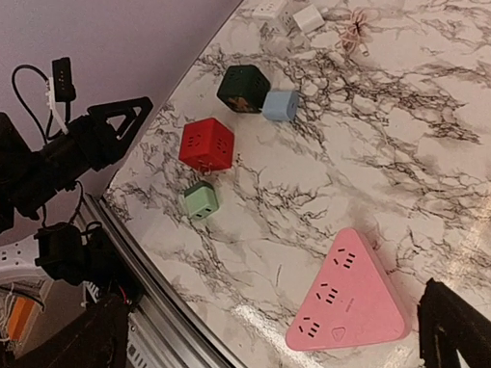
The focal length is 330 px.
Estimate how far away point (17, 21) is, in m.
0.45
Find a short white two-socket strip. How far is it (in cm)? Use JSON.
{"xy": [308, 17], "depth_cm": 52.6}
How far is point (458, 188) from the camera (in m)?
0.33
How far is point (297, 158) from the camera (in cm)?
45.4
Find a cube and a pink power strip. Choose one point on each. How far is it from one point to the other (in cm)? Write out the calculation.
Cube: pixel (207, 143), depth ≈ 46.5 cm
Pink power strip: pixel (351, 308), depth ≈ 30.0 cm
Offset across the image ≈ 23.7 cm
Depth offset = 46.5 - 30.0 = 16.5 cm
Straight-line distance = √(offset across the image² + depth offset²) = √(23.7² + 16.5²) = 28.9 cm
